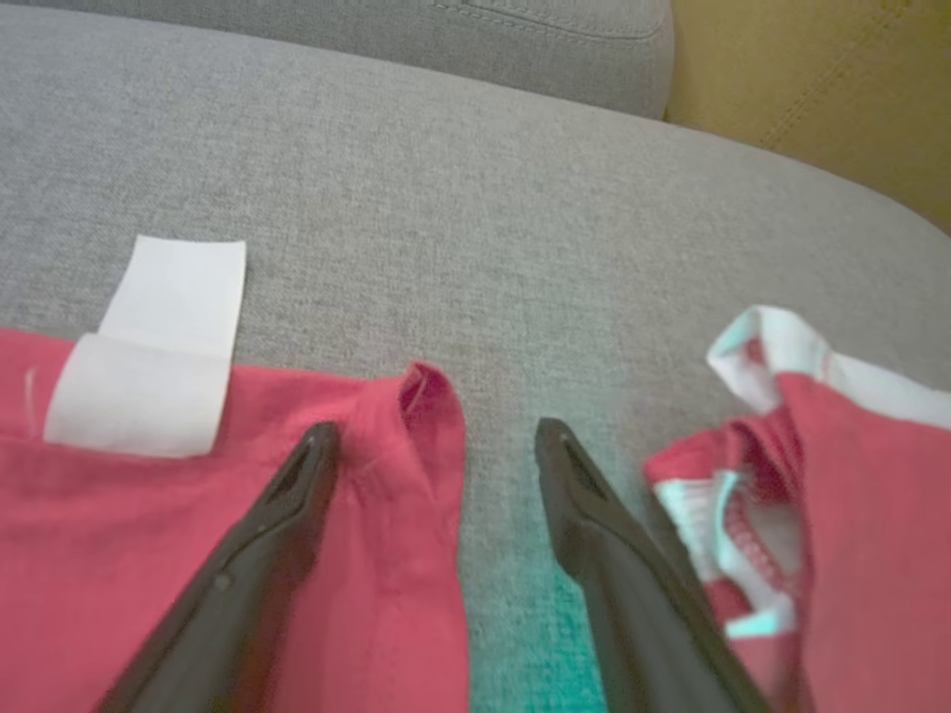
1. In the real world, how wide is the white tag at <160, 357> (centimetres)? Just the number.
2.9
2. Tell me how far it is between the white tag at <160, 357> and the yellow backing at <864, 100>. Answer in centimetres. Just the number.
40.5
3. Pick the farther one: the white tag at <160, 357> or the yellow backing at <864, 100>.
yellow backing
